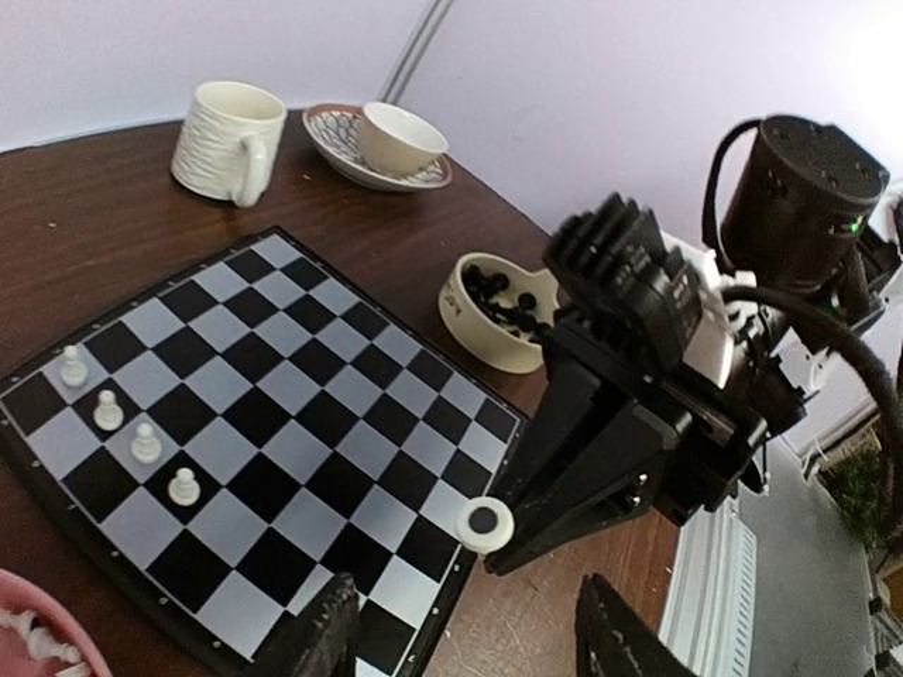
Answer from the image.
How far sideways must you move the gripper to be aligned with the cream mug seen at (227,147) (centimeters)? Count right as positive.
-20.9
What's the image-vertical offset of the cream mug seen at (227,147) from the gripper's line in the wrist camera (centimeters)? Use signs: + is down.
-10.4
Report the distance the cream mug seen at (227,147) lies ahead of the fingertips along the gripper's heading. Use centimeters.
32.5
